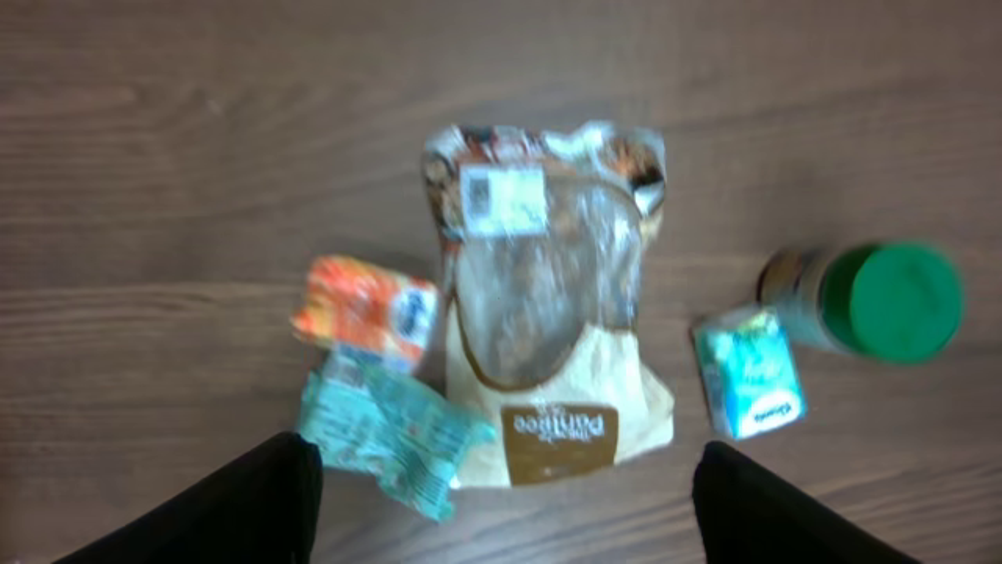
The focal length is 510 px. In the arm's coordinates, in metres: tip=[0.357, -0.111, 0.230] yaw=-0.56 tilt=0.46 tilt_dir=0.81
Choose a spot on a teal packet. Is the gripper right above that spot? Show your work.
Teal packet: at (756, 400)
Where the gripper would land: (465, 333)
Offset right in the picture ~ 0.185 m
Offset up in the picture ~ -0.041 m
Picture right, in the arm's axes = (cos(yaw), sin(yaw)) = (cos(-0.56), sin(-0.56)) = (0.847, -0.531)
Picture up, in the arm's axes = (-sin(yaw), cos(yaw)) = (0.531, 0.847)
Move = offset right * picture right + offset up * picture up = 0.185 * (0.847, -0.531) + (-0.041) * (0.531, 0.847) = (0.135, -0.133) m
Goal = tip + move = (0.357, -0.111) + (0.135, -0.133) = (0.492, -0.244) m
Distance to move = sqrt(0.135**2 + (-0.133)**2) = 0.190 m
Lined up (within 0.02 m)? 0.190 >= 0.02, so no
